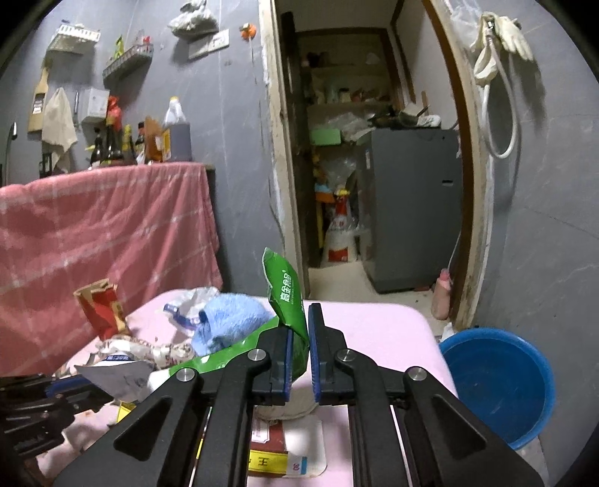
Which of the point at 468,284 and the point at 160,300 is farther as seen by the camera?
the point at 468,284

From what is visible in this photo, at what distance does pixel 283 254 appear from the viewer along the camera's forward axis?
2.572 ft

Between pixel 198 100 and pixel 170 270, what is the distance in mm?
600

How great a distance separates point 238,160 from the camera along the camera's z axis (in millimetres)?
696

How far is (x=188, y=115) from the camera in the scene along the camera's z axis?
0.66 metres

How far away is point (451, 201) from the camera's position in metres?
0.96

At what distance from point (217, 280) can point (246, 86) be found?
644mm

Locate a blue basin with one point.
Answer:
(498,386)

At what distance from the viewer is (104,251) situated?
0.30 metres

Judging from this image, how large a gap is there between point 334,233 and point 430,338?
4.752 ft

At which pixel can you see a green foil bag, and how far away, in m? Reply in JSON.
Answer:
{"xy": [286, 295], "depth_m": 0.113}

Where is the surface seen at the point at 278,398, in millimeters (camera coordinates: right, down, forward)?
(-6, 48, 63)

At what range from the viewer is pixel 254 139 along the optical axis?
66.9 cm

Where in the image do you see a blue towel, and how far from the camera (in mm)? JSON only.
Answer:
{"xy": [234, 314], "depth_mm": 200}

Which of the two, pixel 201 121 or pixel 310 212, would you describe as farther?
pixel 310 212

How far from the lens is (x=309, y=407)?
0.498 feet

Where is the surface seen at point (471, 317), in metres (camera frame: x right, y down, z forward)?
(0.732, 0.287, 0.734)

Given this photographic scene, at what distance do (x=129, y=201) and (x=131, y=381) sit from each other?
363 millimetres

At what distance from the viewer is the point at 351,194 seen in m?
1.66

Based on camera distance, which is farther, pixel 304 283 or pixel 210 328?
pixel 304 283
